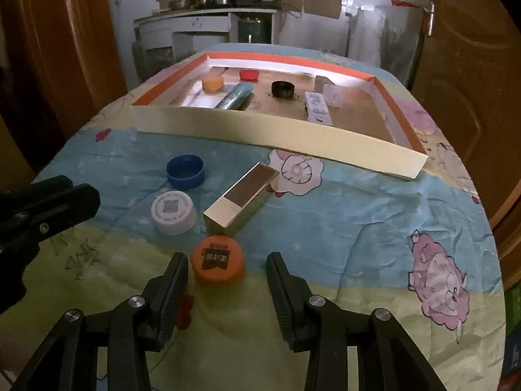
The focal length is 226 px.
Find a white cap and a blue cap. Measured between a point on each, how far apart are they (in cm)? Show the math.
White cap: pixel (174, 212), depth ≈ 14.1 cm
Blue cap: pixel (184, 170), depth ≈ 17.2 cm
Difference across the image ≈ 3.1 cm
Depth difference = 17.2 − 14.1 = 3.1 cm
Total distance = √(difference across the image² + depth difference²) = √(3.1² + 3.1²) = 4.4 cm
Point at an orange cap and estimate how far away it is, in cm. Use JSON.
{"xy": [217, 259], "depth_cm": 11.8}
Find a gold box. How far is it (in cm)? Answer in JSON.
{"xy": [241, 198], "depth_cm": 14.0}
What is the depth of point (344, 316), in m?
0.065
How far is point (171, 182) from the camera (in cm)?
16.5
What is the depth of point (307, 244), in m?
0.133
